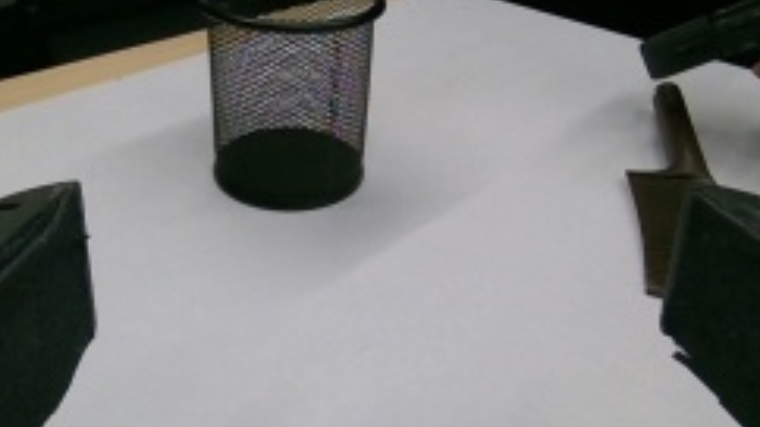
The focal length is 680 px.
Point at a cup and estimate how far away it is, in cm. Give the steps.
Position in the image: (318, 42)
Endpoints: (211, 89), (369, 89)
Apparent span = 369 − 211 = 158 px
True span ≈ 7.7 cm
Depth = focal length × true span ÷ apparent span = 680 × 7.7 ÷ 158 = 33.1 cm
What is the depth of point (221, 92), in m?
0.334
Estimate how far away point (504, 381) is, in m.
0.261
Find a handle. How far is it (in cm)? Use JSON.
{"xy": [686, 155], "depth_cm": 39.1}
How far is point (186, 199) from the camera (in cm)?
35.8
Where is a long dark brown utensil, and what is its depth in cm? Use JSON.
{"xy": [661, 186], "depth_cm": 37.5}
